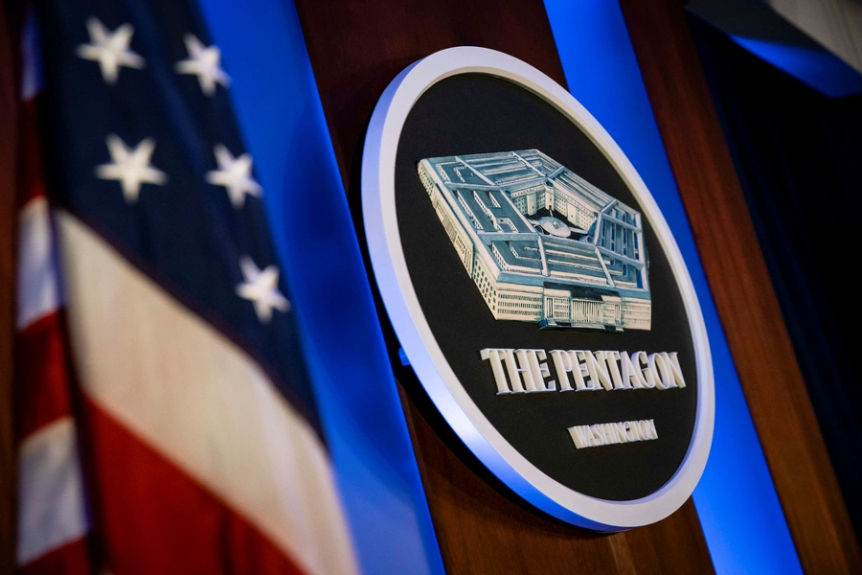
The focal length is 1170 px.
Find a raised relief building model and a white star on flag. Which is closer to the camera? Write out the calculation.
Raised relief building model: pixel (541, 240), depth ≈ 153.0 cm
White star on flag: pixel (130, 167), depth ≈ 116.4 cm
Comparison: 116.4 < 153.0
Closer: white star on flag
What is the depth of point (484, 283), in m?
1.44
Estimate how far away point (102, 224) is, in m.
1.13
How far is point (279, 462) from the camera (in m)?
1.19
